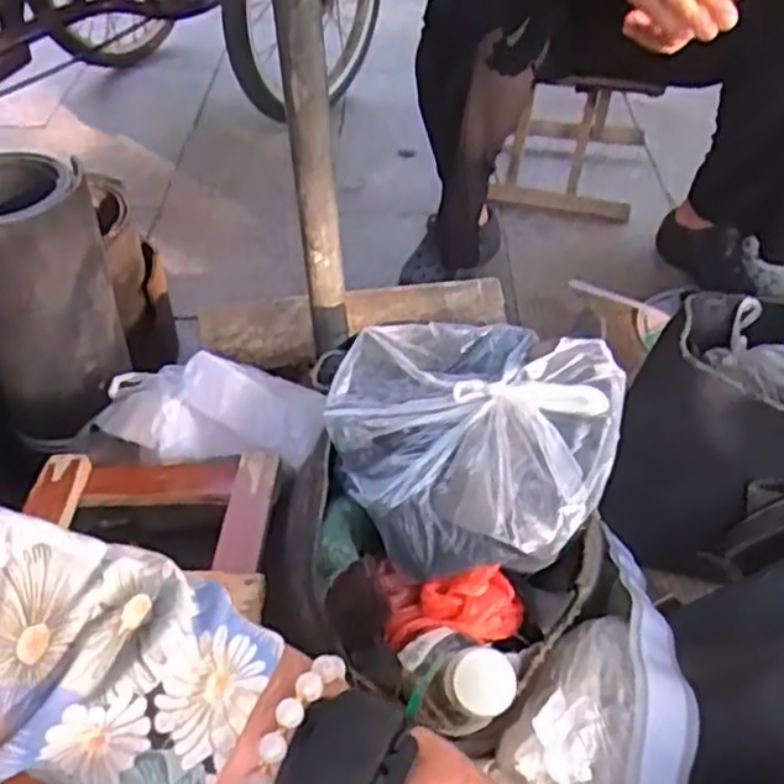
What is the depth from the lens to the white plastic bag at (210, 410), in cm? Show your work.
Edge pixels: (96, 417), (323, 430)
Real span parallel to the image plane: about 21.8 cm
Span in the image = sqrt((323 - 96)^2 + (430 - 417)^2) = 227 px
Focal length: about 820 px
Depth = focal length * real span / span in the image = 820 * 21.8 / 227 = 78.7 cm
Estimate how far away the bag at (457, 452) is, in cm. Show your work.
Edge pixels: (326, 427), (621, 427)
Real span parallel to the image plane: about 23.3 cm
Span in the image = 621 - 326 = 295 px
Depth = focal length * real span / span in the image = 820 * 23.3 / 295 = 64.8 cm
